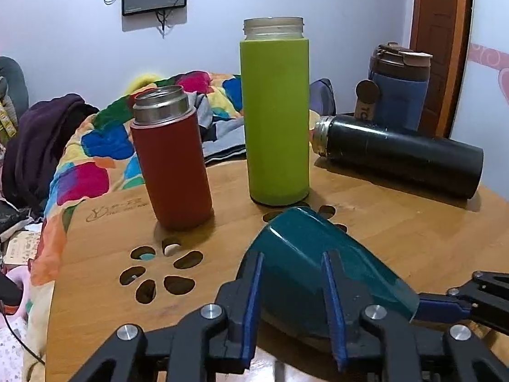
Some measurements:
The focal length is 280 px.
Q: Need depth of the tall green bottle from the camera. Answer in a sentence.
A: It's about 20.8 centimeters away.
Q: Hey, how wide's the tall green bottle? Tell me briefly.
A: Probably around 5.9 centimeters.
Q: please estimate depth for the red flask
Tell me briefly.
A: 20.4 centimeters from the camera.
